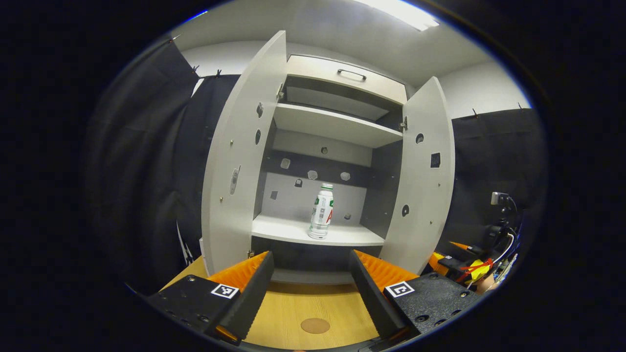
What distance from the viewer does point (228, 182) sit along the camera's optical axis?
23.5cm

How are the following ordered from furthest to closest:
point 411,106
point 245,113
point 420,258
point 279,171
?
point 279,171 → point 411,106 → point 420,258 → point 245,113

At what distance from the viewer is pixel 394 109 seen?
1.884ft

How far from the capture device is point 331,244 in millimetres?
472

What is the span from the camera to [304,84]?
0.540 meters

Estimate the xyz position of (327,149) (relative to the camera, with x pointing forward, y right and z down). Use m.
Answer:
(0.771, 0.077, -0.162)

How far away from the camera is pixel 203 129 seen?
79.0 cm

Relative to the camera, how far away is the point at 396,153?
1.838 feet

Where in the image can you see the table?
(293,308)

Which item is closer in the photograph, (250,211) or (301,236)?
(250,211)

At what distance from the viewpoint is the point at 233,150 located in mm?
234

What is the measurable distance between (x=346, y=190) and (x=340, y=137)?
303mm

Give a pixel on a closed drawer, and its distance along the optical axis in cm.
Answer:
(342,80), 49.2 cm

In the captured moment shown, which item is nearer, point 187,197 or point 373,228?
point 373,228

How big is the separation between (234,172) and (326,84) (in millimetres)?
529

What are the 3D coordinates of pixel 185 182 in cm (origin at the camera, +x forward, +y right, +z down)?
(74.9, -80.1, 2.7)

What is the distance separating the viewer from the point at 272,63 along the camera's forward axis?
269mm

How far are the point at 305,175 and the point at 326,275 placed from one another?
53.4 centimetres

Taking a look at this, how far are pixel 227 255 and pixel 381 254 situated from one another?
51.0cm

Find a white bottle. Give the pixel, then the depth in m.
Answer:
(321, 212), 0.487 m
